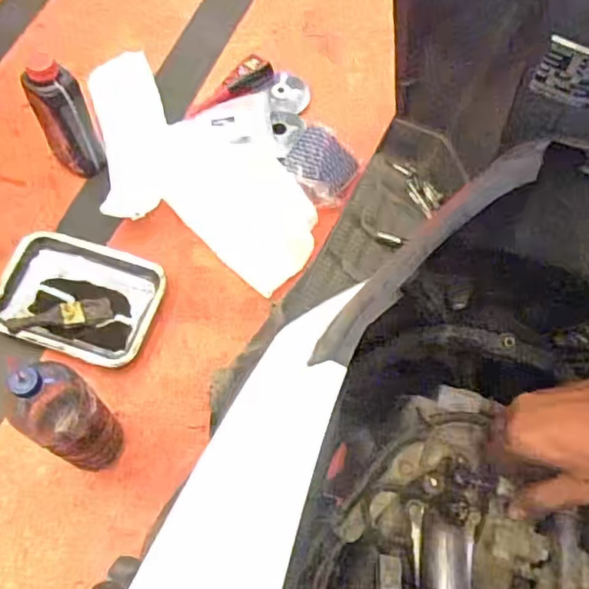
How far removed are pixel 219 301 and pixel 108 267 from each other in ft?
0.659

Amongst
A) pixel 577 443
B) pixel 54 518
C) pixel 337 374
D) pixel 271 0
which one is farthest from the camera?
pixel 271 0

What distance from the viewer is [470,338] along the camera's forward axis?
546 mm

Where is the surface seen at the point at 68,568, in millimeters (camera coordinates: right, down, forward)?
(-320, 387, 842)

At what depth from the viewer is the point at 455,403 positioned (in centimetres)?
50.8

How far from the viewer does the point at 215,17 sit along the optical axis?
1.451 metres

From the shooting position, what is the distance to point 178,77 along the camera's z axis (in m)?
1.484

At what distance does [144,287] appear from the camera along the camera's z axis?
1017 mm

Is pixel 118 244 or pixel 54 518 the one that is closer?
pixel 54 518

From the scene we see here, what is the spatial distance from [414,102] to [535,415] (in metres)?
0.507

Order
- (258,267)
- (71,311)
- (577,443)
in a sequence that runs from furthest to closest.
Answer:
(258,267), (71,311), (577,443)

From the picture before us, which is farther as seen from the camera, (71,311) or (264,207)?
(264,207)

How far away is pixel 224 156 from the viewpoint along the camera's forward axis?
44.14 inches

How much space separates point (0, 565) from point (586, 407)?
813 mm

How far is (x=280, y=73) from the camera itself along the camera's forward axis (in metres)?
1.237

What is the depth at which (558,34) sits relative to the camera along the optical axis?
0.557 m

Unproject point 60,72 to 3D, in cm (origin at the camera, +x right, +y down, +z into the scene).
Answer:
(-37.6, -35.6, 95.7)

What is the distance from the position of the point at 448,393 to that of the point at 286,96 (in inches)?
34.35

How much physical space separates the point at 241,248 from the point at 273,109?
0.309 metres

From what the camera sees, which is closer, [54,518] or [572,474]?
[572,474]

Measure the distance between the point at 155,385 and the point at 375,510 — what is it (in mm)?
550

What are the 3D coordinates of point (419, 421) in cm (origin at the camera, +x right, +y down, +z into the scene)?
(10.0, 10.2, 47.6)

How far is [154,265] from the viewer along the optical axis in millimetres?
1015
